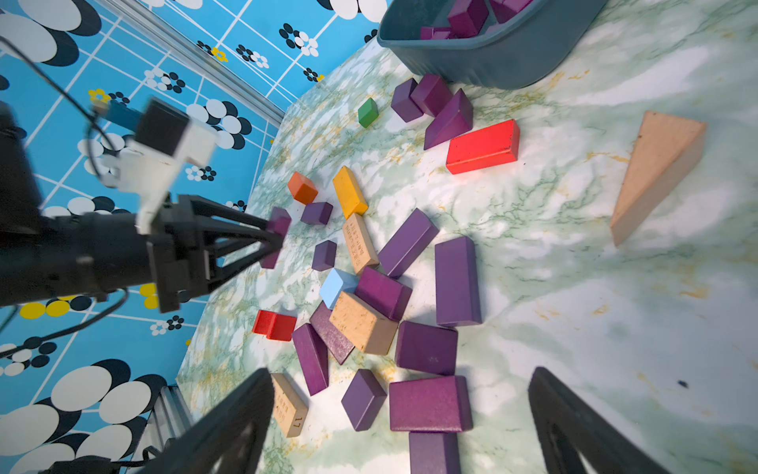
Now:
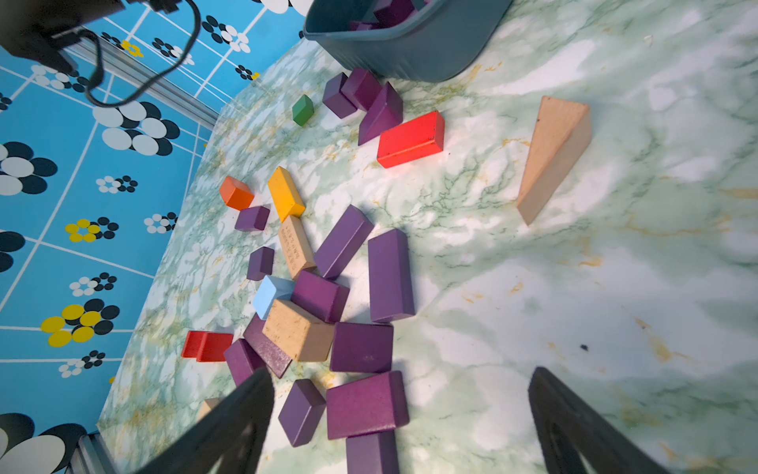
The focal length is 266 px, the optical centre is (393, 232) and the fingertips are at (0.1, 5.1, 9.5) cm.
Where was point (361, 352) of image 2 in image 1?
[425, 352]
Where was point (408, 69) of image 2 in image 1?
[482, 75]
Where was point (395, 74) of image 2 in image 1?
[467, 79]
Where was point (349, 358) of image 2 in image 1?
[414, 357]
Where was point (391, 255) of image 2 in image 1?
[459, 262]
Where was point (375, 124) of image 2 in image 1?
[444, 130]
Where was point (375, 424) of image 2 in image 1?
[440, 424]
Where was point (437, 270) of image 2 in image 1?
[507, 281]
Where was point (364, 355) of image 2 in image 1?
[428, 356]
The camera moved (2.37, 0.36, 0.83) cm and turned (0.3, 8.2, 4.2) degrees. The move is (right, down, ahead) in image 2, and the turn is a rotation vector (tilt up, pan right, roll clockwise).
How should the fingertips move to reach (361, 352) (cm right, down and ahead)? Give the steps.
Same point in image 1: (425, 352)
Lens distortion: small
Corrected for the turn = (425, 352) rotated by (-0.3, -8.2, -4.2) degrees = (396, 351)
Shift in x = 396 - 361 = 35 px
Pixels from centre = 396 - 393 = 3 px
Depth = (focal length × move right - pixels from centre × move ahead) / shift = (266 × 2.37 - 3 × 0.83) / 35 = (630.42 - 2.49) / 35 = 627.93 / 35 = 17.9 cm
Right of the camera ≈ -2.2 cm
Down from the camera ≈ 7.6 cm
Offset = (right, down, depth) - fingertips = (-2.2, 7.6, 17.9) - (0.1, 5.1, 9.5) = (-2.3, 2.5, 8.4) cm
Between the fingers? no
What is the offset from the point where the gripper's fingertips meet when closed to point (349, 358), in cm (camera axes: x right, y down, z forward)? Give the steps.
Same point in image 1: (414, 357)
Lens distortion: small
Corrected for the turn = (414, 357) rotated by (-0.3, -8.2, -4.2) degrees = (385, 358)
Shift in x = 385 - 349 = 36 px
Pixels from centre = 385 - 393 = -8 px
Depth = (focal length × move right - pixels from centre × move ahead) / shift = (266 × 2.37 - (-8) × 0.83) / 36 = (630.42 - (-6.64)) / 36 = 637.06 / 36 = 17.7 cm
Right of the camera ≈ -2.9 cm
Down from the camera ≈ 7.9 cm
Offset = (right, down, depth) - fingertips = (-2.9, 7.9, 17.7) - (0.1, 5.1, 9.5) = (-3.0, 2.8, 8.2) cm
Between the fingers? no
